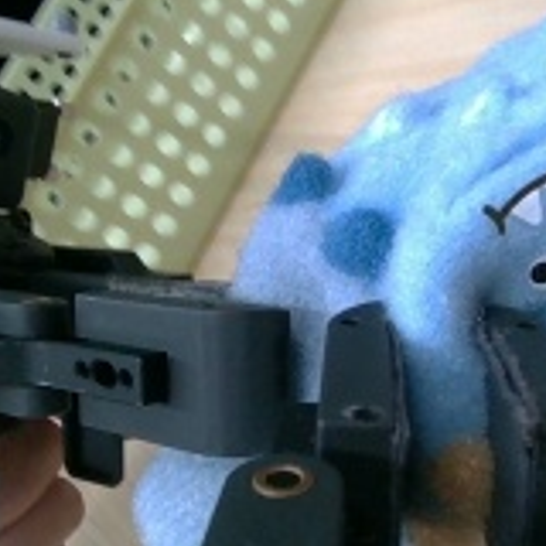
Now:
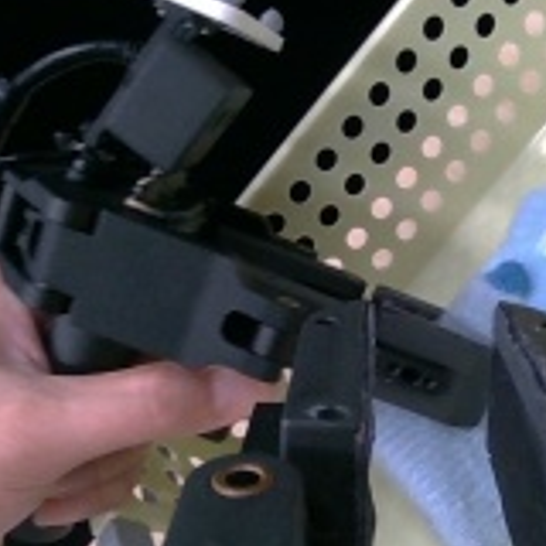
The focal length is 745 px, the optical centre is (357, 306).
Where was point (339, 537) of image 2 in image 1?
on the gripper
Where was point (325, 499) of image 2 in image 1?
on the gripper
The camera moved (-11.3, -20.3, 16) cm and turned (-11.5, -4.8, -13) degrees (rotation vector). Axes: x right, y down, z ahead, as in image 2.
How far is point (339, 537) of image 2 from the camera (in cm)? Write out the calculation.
Match in image 1: it moves with the camera, so can't triangulate
Depth ≈ 7.3 cm
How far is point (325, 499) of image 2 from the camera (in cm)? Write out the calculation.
Match in image 1: it moves with the camera, so can't triangulate
Depth ≈ 7.2 cm
